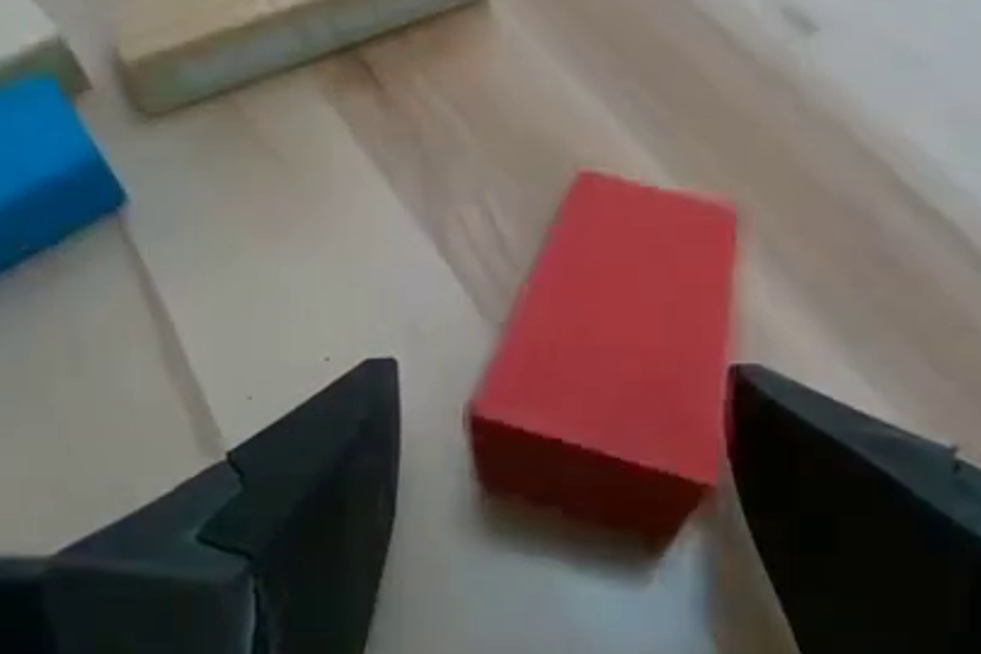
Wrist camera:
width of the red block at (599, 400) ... 2.9 centimetres.
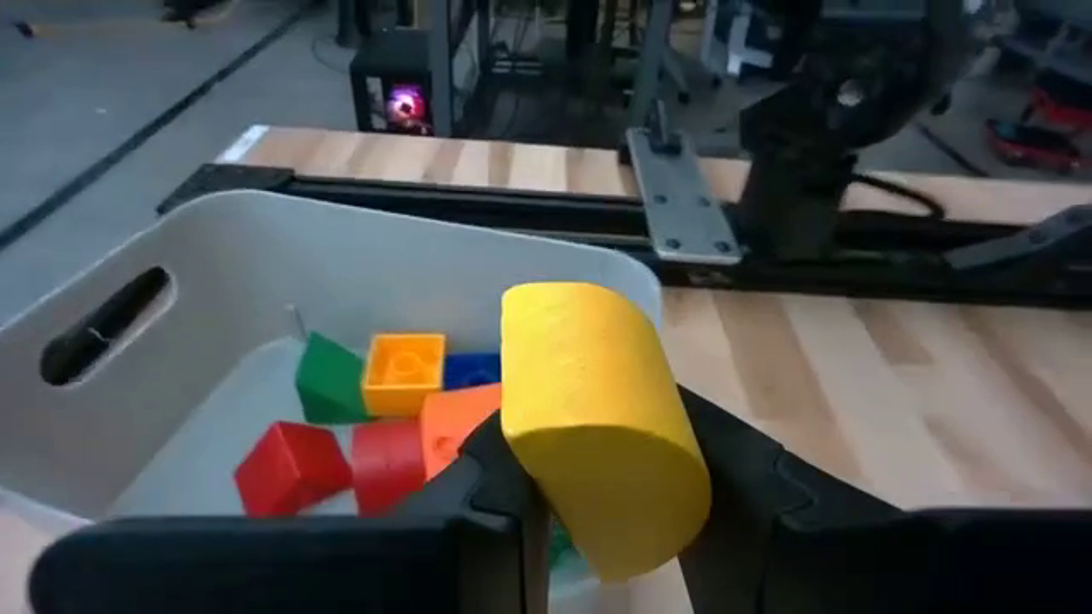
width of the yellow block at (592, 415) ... 2.4 centimetres.
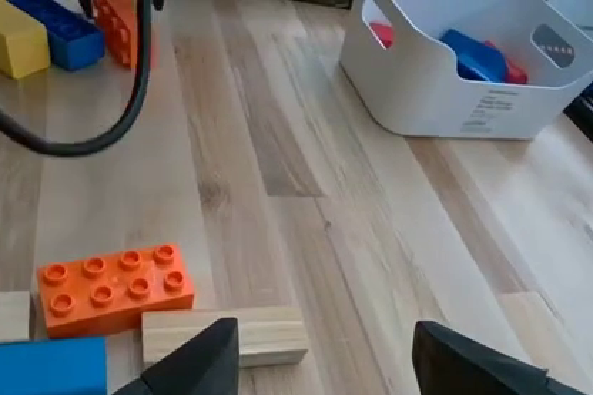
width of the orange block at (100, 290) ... 3.5 centimetres.
